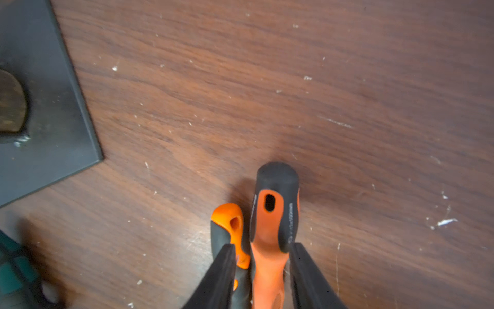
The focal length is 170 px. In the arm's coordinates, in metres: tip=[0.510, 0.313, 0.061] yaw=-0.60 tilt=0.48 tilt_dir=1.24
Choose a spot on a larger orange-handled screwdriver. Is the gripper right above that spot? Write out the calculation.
Larger orange-handled screwdriver: at (270, 229)
Spot straight below the gripper: (265, 248)
Gap right in the image ≈ 0.003 m
Gap up in the image ≈ 0.010 m
Image right, in the arm's axes = (cos(yaw), sin(yaw)) = (cos(-0.60), sin(-0.60)) = (0.825, -0.565)
Image up, in the arm's axes = (-sin(yaw), cos(yaw)) = (0.565, 0.825)
Move = gap right * image right + gap up * image up = 0.003 * (0.825, -0.565) + 0.010 * (0.565, 0.825) = (0.008, 0.007) m
New position = tip + move = (0.510, 0.313) + (0.008, 0.007) = (0.518, 0.320) m
Length of the move = sqrt(0.008^2 + 0.007^2) = 0.011 m
Lined up (within 0.02 m)? 0.011 < 0.02, so yes
